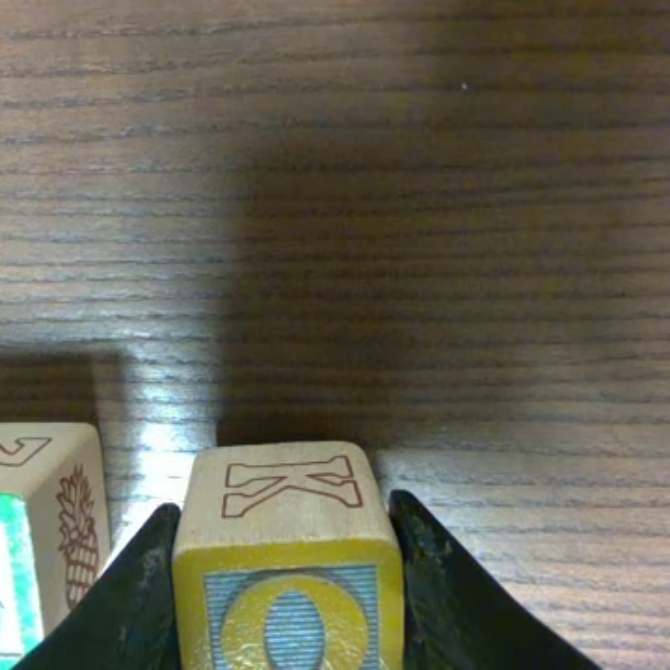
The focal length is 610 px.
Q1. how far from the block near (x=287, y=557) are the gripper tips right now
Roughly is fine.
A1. 2 cm in a straight line.

